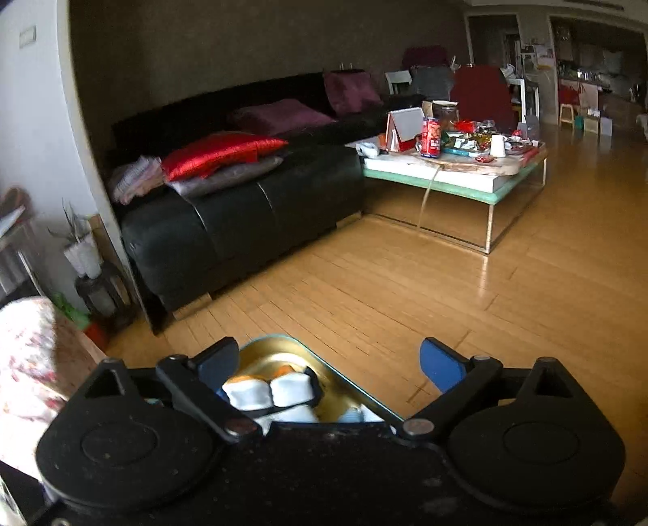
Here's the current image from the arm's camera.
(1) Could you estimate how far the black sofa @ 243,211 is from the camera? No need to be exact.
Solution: 0.93 meters.
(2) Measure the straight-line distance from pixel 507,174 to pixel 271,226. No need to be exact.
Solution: 0.83 meters.
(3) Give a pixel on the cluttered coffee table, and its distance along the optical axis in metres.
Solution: 458,170, 0.92 meters
